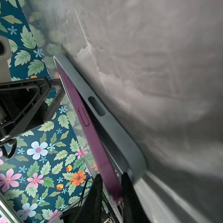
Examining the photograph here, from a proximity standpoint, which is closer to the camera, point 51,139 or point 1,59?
point 1,59

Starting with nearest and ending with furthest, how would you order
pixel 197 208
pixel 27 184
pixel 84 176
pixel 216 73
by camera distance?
pixel 216 73 < pixel 197 208 < pixel 27 184 < pixel 84 176

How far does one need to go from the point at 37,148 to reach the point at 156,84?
0.697m

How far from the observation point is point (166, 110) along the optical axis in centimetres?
4.7

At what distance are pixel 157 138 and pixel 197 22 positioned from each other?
4.4 cm

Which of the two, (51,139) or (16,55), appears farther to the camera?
(51,139)

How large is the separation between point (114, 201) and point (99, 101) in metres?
0.061

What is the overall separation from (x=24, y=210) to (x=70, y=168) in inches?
10.83

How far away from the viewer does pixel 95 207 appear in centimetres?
6.2

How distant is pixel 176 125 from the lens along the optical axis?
0.046 meters

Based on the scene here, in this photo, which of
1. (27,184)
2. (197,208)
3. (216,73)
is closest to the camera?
(216,73)

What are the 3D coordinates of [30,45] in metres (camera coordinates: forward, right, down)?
(0.508, -0.337, -0.258)

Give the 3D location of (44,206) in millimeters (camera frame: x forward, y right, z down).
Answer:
(681, -357, 480)

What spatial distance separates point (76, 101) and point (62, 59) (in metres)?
0.057

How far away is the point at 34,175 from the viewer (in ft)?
2.044

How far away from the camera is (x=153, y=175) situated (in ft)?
0.256

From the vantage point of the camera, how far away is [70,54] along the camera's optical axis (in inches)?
4.94

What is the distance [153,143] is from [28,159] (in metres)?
0.706

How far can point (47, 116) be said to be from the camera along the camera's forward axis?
0.680ft

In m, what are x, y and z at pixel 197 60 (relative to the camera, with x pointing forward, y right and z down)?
(0.031, 0.022, -0.012)

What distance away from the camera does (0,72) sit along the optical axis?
0.191 m

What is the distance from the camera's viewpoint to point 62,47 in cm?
14.2

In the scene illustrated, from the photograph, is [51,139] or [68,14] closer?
[68,14]
